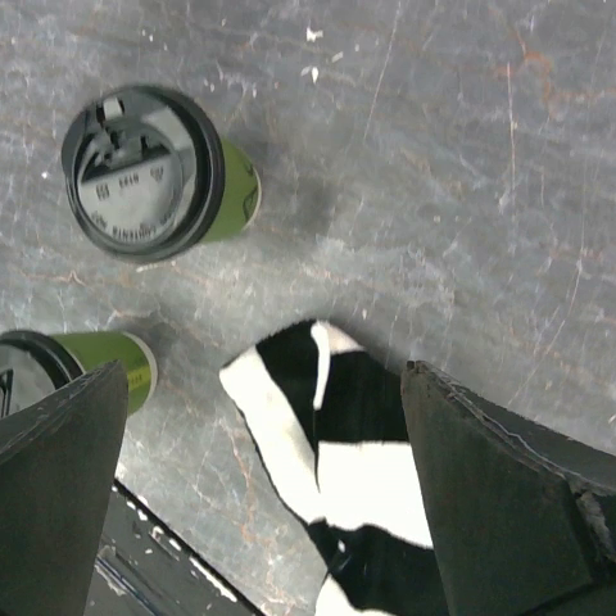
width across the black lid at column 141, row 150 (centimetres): 8.2
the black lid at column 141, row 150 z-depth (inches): 10.7
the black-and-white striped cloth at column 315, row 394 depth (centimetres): 34.4
